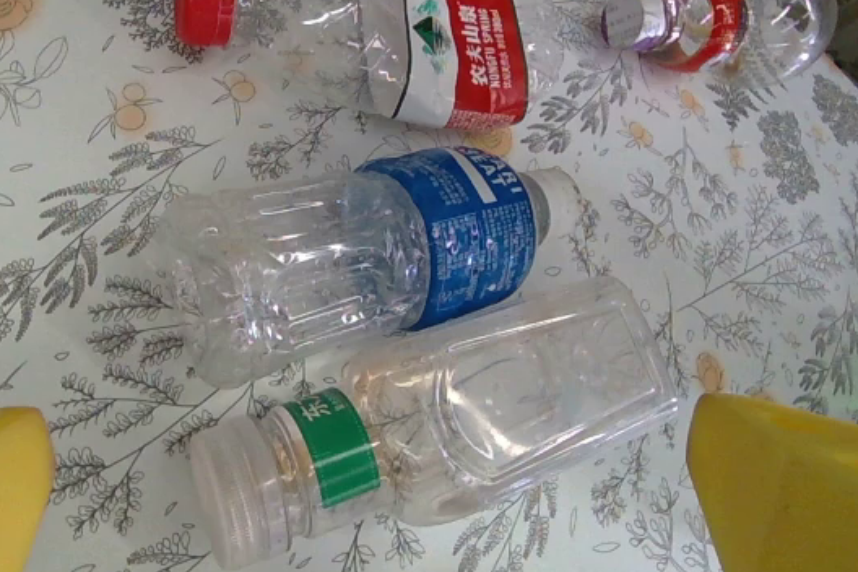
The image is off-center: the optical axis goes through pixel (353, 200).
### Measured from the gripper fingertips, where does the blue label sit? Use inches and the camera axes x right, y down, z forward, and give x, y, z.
(1.5, -1.4, 4.6)

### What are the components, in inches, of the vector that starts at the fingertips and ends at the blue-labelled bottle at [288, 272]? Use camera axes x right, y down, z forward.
(-0.8, -0.6, 3.4)

